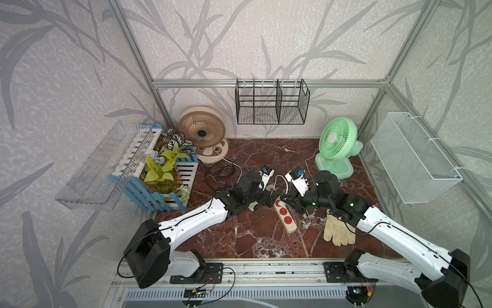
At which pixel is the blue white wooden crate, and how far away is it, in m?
(153, 174), 0.746 m
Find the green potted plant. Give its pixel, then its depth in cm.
(159, 165), 81.7 cm
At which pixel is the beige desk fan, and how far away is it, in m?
(203, 127), 0.936 m
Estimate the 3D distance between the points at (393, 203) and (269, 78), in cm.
88.7
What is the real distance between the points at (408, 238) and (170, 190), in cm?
93.5
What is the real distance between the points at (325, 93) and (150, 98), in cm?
93.4
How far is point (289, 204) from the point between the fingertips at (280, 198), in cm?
4.3
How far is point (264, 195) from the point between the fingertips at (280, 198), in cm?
6.3
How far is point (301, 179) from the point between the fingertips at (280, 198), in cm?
12.9
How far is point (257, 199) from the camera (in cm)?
69.5
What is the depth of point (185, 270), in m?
0.587
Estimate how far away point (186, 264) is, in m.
0.573
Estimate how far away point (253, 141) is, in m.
1.224
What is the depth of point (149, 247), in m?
0.457
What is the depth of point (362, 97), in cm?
105.5
